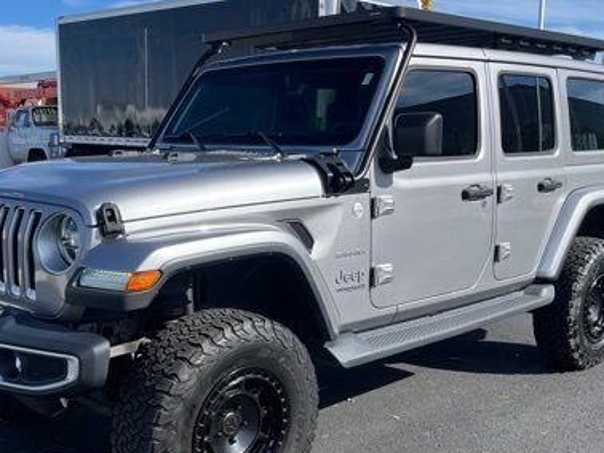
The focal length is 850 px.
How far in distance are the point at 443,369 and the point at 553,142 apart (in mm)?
1694

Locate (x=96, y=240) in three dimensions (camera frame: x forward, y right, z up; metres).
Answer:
(3.25, -0.79, -0.05)

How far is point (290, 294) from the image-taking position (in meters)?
4.11

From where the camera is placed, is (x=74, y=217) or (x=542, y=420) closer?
(x=74, y=217)

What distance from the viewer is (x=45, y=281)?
3.37 m

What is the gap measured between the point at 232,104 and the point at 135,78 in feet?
33.6

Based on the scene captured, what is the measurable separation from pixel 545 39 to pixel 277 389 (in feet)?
10.2

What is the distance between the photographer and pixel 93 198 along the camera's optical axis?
3.31 metres

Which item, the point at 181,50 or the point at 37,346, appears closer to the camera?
the point at 37,346

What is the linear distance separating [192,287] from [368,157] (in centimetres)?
107

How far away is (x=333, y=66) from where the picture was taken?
15.0 feet

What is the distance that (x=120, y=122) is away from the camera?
1508cm

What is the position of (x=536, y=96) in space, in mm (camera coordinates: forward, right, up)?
(5416, 1457, 809)

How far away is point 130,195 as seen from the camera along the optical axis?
3.34 metres

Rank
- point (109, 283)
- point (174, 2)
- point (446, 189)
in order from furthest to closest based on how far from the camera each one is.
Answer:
point (174, 2) → point (446, 189) → point (109, 283)

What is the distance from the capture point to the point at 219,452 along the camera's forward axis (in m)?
3.50

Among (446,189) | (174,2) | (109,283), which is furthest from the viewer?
(174,2)

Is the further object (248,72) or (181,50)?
(181,50)

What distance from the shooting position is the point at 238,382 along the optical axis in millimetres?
3446

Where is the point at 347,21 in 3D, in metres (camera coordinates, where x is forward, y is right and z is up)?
(4.41, 0.23, 1.04)

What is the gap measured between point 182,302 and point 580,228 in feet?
11.7

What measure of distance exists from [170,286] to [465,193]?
75.1 inches

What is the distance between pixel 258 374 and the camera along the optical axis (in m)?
3.51
